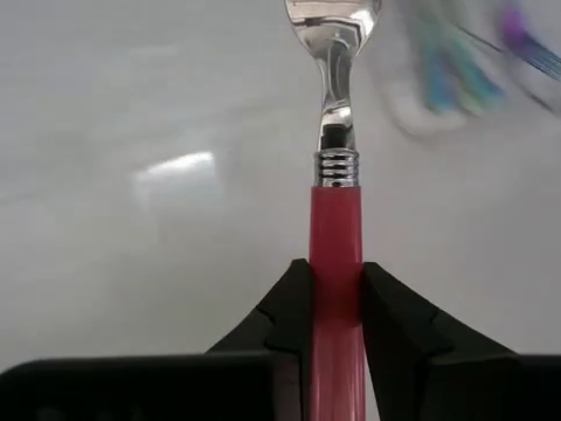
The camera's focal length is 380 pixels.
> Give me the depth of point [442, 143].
0.277 m
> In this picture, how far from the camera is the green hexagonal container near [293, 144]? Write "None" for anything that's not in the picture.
None
